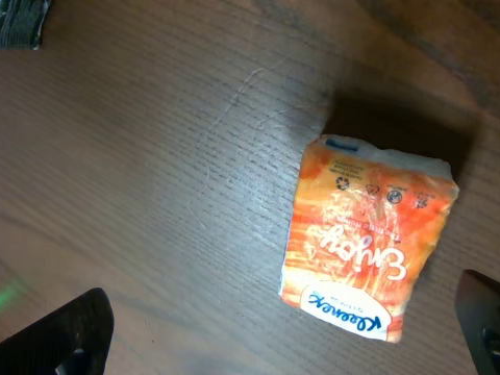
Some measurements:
To center on the orange packet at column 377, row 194, the arm must translate right.
In the wrist camera image, pointing straight at the orange packet requires the gripper to move up.
The small dark green Zam-Buk pack lies roughly 16.6 cm from the fingertips.
Measured from the camera, the orange packet is 11.1 cm away.
